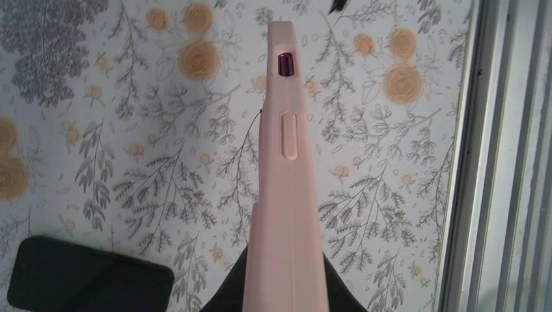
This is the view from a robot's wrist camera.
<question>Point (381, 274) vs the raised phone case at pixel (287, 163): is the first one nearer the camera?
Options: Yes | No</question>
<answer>No</answer>
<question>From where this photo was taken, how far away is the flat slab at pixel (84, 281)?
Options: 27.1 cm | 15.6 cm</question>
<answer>27.1 cm</answer>
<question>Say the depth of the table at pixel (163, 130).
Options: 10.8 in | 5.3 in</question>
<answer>10.8 in</answer>
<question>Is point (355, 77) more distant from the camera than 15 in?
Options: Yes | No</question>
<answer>No</answer>
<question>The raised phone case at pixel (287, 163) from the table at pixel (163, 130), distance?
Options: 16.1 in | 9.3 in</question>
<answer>9.3 in</answer>
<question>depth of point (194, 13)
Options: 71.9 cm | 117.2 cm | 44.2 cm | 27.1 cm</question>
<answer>27.1 cm</answer>
